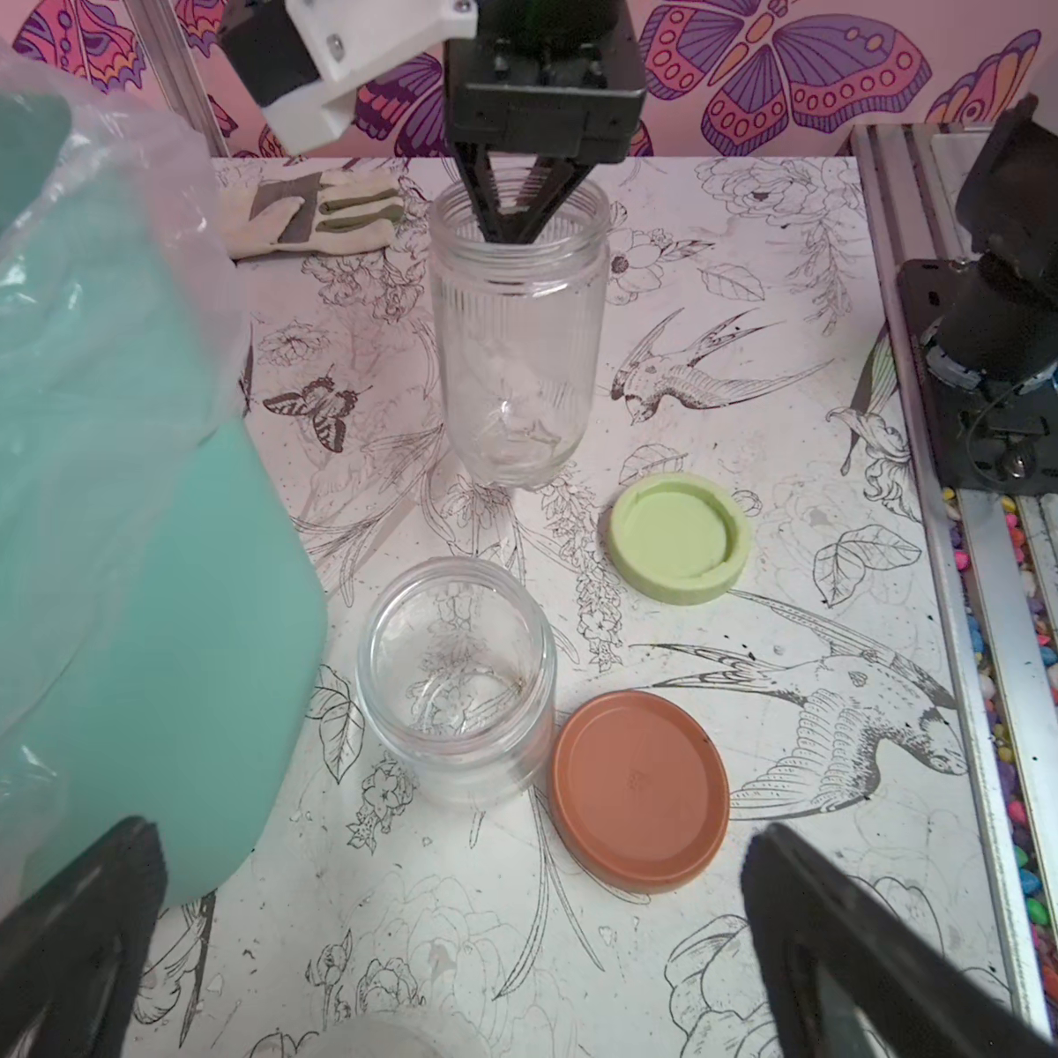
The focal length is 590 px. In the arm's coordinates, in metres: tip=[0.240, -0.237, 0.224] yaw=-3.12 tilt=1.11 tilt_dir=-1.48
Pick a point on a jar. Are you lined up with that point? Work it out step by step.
Jar: at (521, 299)
Where the gripper would land if lowered straight down: (528, 939)
Error right in the image ~ 0.023 m
Error up in the image ~ 0.209 m
Image right, in the arm's axes = (cos(yaw), sin(yaw)) = (cos(-3.12), sin(-3.12)) = (-1.000, -0.022)
Image up, in the arm's axes = (-sin(yaw), cos(yaw)) = (0.022, -1.000)
Move = error right * image right + error up * image up = 0.023 * (-1.000, -0.022) + 0.209 * (0.022, -1.000) = (-0.018, -0.210) m
Target = tip + move = (0.240, -0.237) + (-0.018, -0.210) = (0.222, -0.447) m
Distance to move = sqrt((-0.018)**2 + (-0.210)**2) = 0.211 m
Lined up (within 0.02 m)? 0.211 >= 0.02, so no
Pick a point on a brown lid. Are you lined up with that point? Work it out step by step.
Brown lid: at (638, 780)
Where the gripper would land if lowered straight down: (528, 939)
Error right in the image ~ 0.057 m
Error up in the image ~ 0.057 m
Image right, in the arm's axes = (cos(yaw), sin(yaw)) = (cos(-3.12), sin(-3.12)) = (-1.000, -0.022)
Image up, in the arm's axes = (-sin(yaw), cos(yaw)) = (0.022, -1.000)
Move = error right * image right + error up * image up = 0.057 * (-1.000, -0.022) + 0.057 * (0.022, -1.000) = (-0.056, -0.058) m
Target = tip + move = (0.240, -0.237) + (-0.056, -0.058) = (0.184, -0.295) m
Distance to move = sqrt((-0.056)**2 + (-0.058)**2) = 0.081 m
Lined up (within 0.02 m)? 0.081 >= 0.02, so no
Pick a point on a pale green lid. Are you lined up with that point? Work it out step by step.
Pale green lid: at (680, 534)
Where the gripper would land if lowered straight down: (528, 939)
Error right in the image ~ 0.107 m
Error up in the image ~ 0.190 m
Image right, in the arm's axes = (cos(yaw), sin(yaw)) = (cos(-3.12), sin(-3.12)) = (-1.000, -0.022)
Image up, in the arm's axes = (-sin(yaw), cos(yaw)) = (0.022, -1.000)
Move = error right * image right + error up * image up = 0.107 * (-1.000, -0.022) + 0.190 * (0.022, -1.000) = (-0.103, -0.192) m
Target = tip + move = (0.240, -0.237) + (-0.103, -0.192) = (0.137, -0.429) m
Distance to move = sqrt((-0.103)**2 + (-0.192)**2) = 0.218 m
Lined up (within 0.02 m)? 0.218 >= 0.02, so no
